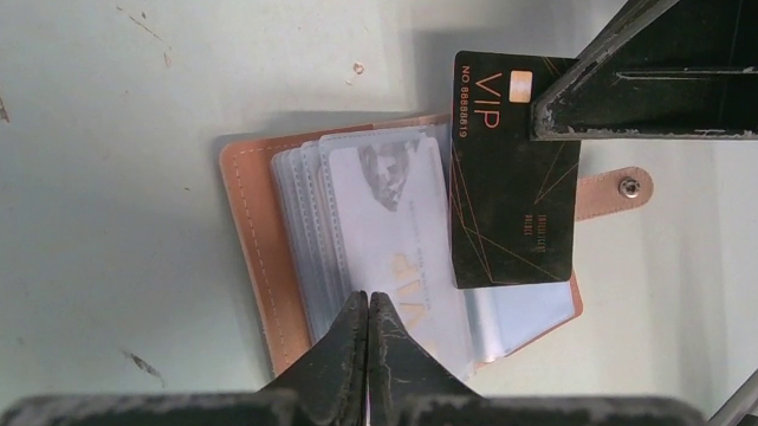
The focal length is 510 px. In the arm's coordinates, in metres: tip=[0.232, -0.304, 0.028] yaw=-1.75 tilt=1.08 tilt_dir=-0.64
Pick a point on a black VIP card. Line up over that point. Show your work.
Black VIP card: at (512, 204)
Going straight down, the gripper lands at: (323, 300)
Gap right in the image ≈ 0.068 m
Gap up in the image ≈ 0.034 m
Image right, in the arm's axes = (cos(yaw), sin(yaw)) = (cos(-1.75), sin(-1.75)) = (-0.178, -0.984)
Image up, in the arm's axes = (-sin(yaw), cos(yaw)) = (0.984, -0.178)
Move = gap right × image right + gap up × image up = 0.068 × (-0.178, -0.984) + 0.034 × (0.984, -0.178) = (0.021, -0.073) m
Target = tip + move = (0.232, -0.304) + (0.021, -0.073) = (0.253, -0.377) m
Distance to move = √(0.021² + (-0.073)²) = 0.076 m
Lined up already (within 0.02 m)? 0.076 ≥ 0.02, so no
